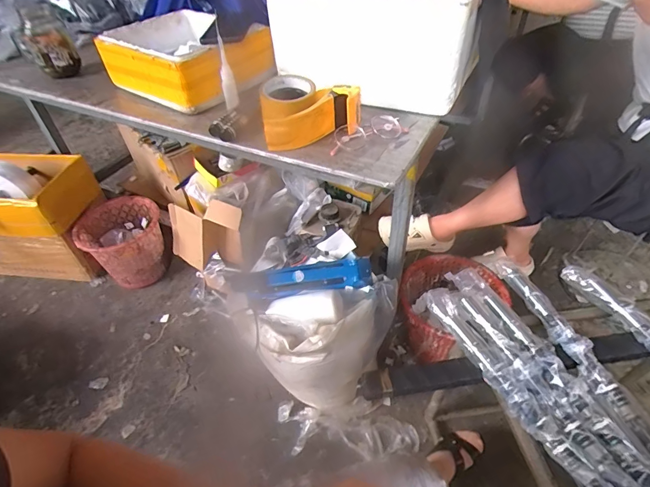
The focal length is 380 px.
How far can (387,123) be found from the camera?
603 mm

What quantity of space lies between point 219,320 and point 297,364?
0.56 metres

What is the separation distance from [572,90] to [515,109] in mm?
216

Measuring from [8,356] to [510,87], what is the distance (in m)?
2.19

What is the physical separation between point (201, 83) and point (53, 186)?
1003mm

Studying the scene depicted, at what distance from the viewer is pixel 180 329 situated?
1282mm

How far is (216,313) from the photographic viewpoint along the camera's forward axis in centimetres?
130.8

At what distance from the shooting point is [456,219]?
1.08 meters

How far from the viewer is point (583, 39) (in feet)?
4.74

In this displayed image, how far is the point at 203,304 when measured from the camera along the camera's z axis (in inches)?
52.80

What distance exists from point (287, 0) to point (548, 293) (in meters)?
1.24

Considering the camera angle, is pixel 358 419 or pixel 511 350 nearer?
pixel 511 350

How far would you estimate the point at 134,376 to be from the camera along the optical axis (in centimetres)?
116.3

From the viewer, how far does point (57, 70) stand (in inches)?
33.10

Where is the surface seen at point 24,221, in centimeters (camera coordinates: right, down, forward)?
(-97.3, -7.0, 121.4)

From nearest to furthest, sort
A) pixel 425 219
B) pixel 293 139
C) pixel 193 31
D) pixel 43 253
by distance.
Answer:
pixel 293 139
pixel 193 31
pixel 425 219
pixel 43 253

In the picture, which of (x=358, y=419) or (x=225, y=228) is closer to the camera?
(x=358, y=419)

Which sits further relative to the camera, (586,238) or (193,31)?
(586,238)

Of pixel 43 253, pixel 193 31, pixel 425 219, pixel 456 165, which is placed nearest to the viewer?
pixel 193 31

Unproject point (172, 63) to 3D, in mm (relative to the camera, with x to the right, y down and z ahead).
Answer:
(-254, -300, 622)

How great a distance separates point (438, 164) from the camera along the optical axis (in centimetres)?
199.3

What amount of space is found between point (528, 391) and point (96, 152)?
2.32 metres

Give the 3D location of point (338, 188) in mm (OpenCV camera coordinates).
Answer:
(50, -204, 1417)
